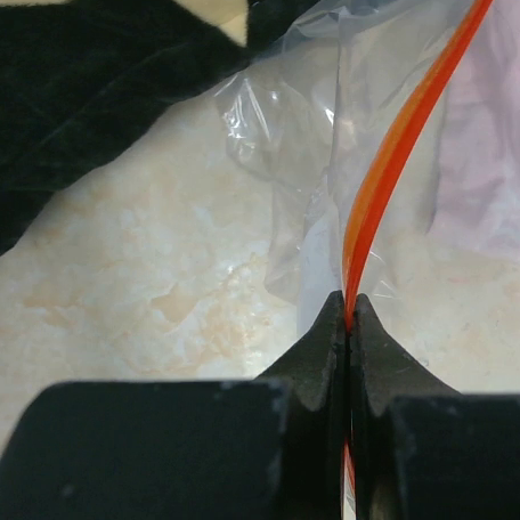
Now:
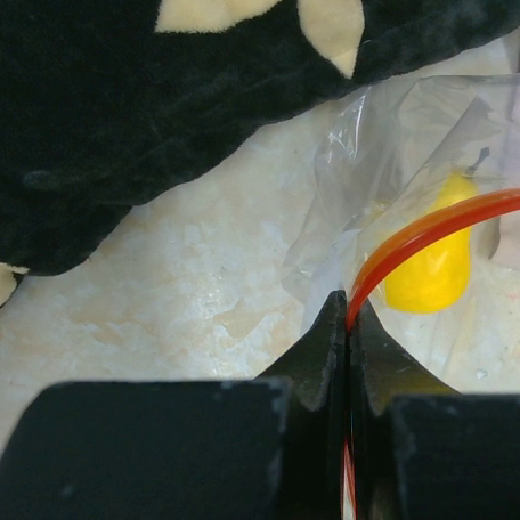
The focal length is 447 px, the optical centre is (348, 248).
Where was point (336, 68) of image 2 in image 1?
[227, 36]
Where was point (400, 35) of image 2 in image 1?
out of view
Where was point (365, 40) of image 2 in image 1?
[253, 2]
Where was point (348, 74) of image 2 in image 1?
[241, 42]
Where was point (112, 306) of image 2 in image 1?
[58, 290]
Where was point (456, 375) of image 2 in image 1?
hidden
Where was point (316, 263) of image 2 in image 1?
[247, 246]
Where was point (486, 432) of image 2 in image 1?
on the gripper
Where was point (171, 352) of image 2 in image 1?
[114, 336]
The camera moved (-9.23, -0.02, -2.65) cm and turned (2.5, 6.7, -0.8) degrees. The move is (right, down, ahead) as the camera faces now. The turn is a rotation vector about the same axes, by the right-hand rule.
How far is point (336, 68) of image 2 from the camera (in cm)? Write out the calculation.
In image 1: (227, 36)
Lens distortion: small
Corrected for the turn = (227, 36) rotated by (-2.5, -6.7, 0.8) degrees = (175, 50)
Disparity in x = 175 - 336 = -161 px
Pixels from centre = 175 - 348 = -173 px
Depth = (focal length * move right - pixels from centre * move ahead) / disparity = (447 * (-9.23) - (-173) * (-2.65)) / (-161) = (-4125.81 - 458.45) / (-161) = -4584.26 / (-161) = 28.5 cm
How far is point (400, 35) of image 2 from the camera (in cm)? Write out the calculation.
In image 1: out of view, so can't triangulate
Estimated depth ~ 28.1 cm
